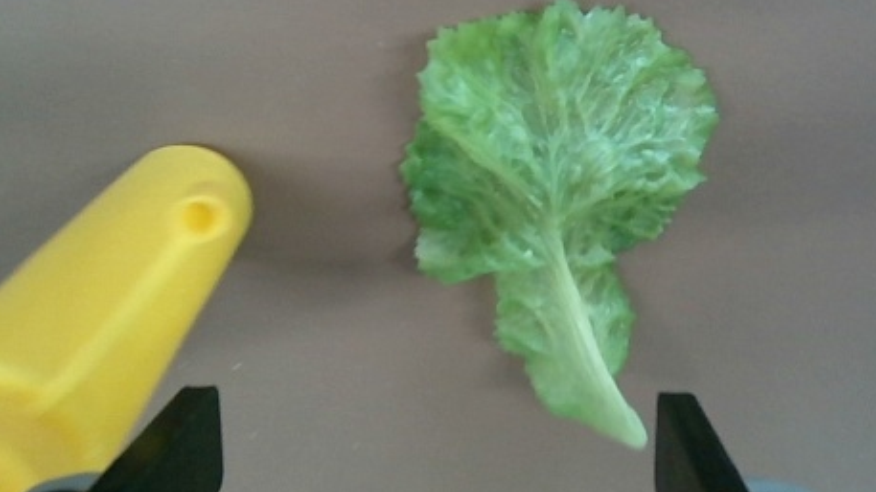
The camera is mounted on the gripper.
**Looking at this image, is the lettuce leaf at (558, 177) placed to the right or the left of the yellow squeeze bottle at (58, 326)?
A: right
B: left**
A

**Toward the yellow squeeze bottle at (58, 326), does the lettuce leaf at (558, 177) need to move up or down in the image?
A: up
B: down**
B

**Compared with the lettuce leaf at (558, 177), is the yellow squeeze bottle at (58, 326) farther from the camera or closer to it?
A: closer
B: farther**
A

